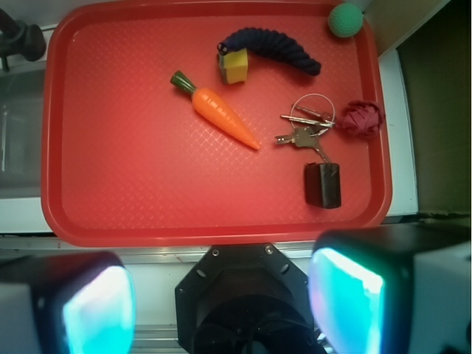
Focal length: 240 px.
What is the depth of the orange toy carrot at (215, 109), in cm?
27.5
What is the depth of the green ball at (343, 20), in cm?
28.0
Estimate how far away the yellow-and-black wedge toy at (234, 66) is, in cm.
27.4
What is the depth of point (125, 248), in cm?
27.6
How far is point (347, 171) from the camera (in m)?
0.292
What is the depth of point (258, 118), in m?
0.291
